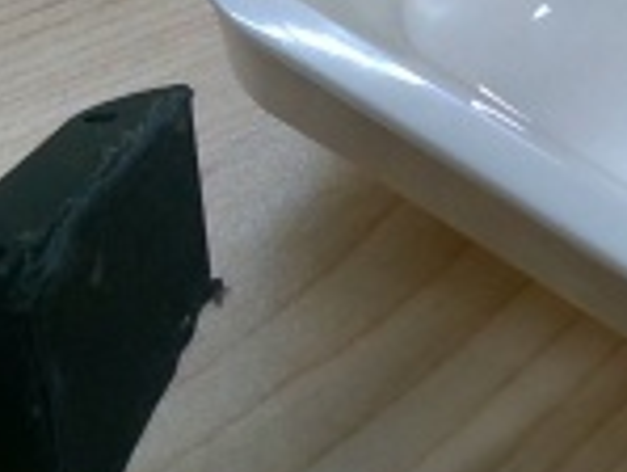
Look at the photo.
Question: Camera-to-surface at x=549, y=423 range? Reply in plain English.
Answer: The surface at x=549, y=423 has a depth from the camera of 13.3 cm.

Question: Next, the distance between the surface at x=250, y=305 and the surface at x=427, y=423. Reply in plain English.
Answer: The segment joining the surface at x=250, y=305 and the surface at x=427, y=423 has a length of 3.1 cm.

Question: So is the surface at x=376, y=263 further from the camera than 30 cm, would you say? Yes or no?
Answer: No.

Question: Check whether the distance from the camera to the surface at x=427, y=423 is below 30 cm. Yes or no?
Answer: Yes.

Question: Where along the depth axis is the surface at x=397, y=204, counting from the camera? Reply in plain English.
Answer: The surface at x=397, y=204 has a depth from the camera of 14.7 cm.

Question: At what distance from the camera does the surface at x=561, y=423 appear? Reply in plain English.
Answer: The camera sees the surface at x=561, y=423 at a depth of 13.3 cm.

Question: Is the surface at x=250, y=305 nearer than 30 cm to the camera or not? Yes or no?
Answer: Yes.

